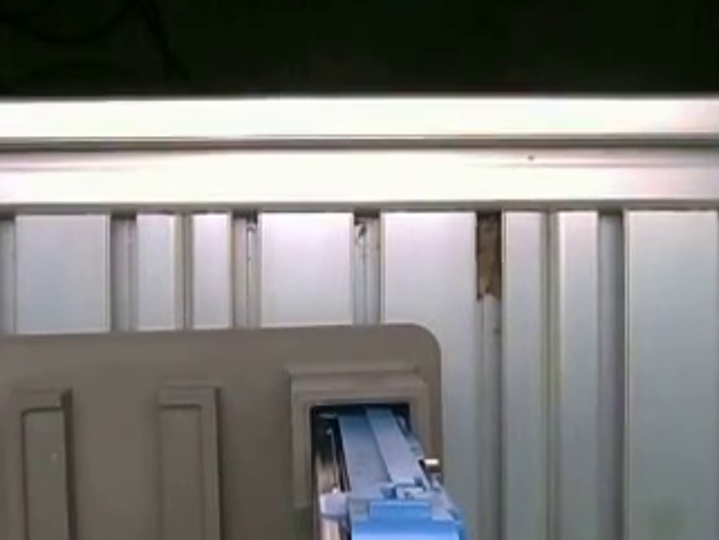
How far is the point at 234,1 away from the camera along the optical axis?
1117 mm

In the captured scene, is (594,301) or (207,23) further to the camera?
(207,23)

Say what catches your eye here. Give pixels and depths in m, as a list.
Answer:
- disk (381,449): 0.202 m
- grey fixture (115,375): 0.277 m

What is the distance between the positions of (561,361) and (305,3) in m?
0.914

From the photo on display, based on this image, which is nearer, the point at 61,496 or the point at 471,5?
the point at 61,496

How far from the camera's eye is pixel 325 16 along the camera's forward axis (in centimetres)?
112.3

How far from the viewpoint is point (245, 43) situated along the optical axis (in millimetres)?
1119

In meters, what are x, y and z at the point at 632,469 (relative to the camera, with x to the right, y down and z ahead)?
(0.090, 0.066, 0.297)

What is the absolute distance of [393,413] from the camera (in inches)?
9.72

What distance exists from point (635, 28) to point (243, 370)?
101.0 cm

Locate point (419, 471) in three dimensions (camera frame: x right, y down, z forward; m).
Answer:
(0.012, 0.042, 0.185)

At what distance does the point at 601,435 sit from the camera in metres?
0.296

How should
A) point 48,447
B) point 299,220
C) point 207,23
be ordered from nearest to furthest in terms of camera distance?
point 48,447, point 299,220, point 207,23

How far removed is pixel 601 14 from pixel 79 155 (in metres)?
0.988

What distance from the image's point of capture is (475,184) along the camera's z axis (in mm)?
293

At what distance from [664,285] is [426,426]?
9.8cm

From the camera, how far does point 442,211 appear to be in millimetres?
294

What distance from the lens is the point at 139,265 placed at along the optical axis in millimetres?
287
